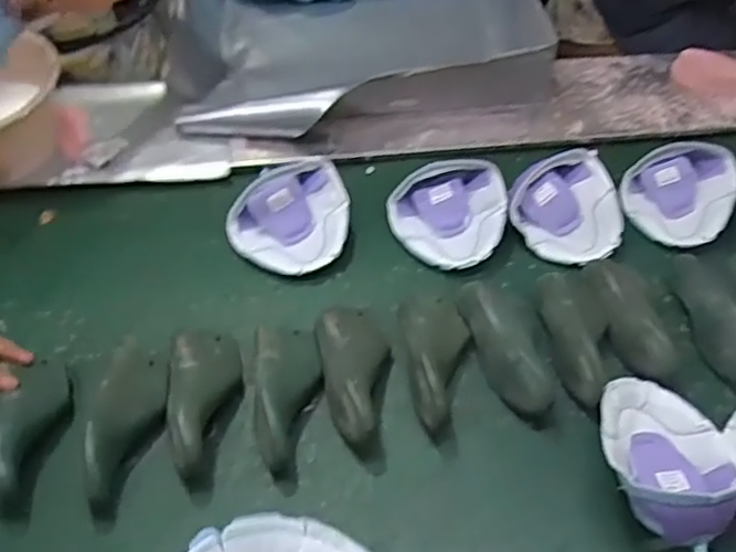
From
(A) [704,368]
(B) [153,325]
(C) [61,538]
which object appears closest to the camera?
(C) [61,538]

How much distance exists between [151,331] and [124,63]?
63.2 centimetres

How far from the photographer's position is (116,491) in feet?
2.656

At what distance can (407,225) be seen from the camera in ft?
3.441

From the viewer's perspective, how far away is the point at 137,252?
3.510 feet

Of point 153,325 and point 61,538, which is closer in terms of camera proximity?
point 61,538

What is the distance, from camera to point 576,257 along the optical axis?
1.008 metres

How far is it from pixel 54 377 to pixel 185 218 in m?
0.305

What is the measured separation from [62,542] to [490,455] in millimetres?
475

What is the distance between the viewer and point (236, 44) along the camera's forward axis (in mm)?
1351

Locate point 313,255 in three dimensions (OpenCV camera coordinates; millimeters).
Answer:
(-75, -30, 1020)

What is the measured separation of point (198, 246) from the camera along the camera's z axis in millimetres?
1072

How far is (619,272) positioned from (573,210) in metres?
0.145

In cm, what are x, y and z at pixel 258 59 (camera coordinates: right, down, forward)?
(-20.2, -40.8, 133.8)

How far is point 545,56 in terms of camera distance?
117.0 cm

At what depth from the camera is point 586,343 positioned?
843mm

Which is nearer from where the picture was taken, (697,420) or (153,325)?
(697,420)

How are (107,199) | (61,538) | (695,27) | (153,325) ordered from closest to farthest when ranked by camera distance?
(61,538) < (153,325) < (107,199) < (695,27)

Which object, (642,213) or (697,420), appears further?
(642,213)

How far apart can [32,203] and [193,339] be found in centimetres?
41.9

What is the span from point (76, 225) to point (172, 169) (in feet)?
0.540

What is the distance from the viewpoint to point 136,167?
1.159 metres

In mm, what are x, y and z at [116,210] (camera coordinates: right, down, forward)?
(-381, -101, 1121)
